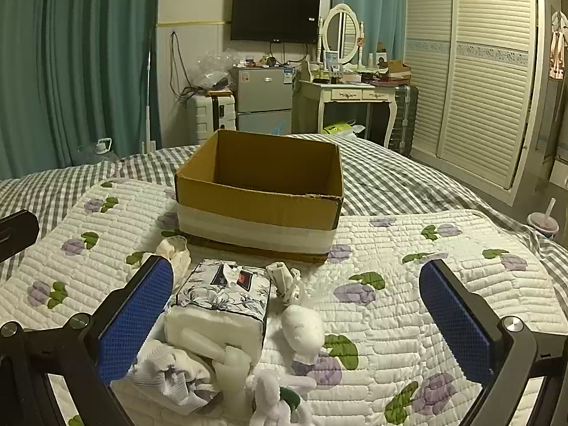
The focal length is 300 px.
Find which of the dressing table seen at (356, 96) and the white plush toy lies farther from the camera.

The dressing table

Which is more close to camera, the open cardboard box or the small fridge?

The open cardboard box

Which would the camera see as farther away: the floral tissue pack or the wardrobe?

The wardrobe

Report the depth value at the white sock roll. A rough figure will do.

24 cm

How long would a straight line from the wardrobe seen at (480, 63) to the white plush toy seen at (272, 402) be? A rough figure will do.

249 cm

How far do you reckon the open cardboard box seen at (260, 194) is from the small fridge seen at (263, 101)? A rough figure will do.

169 cm

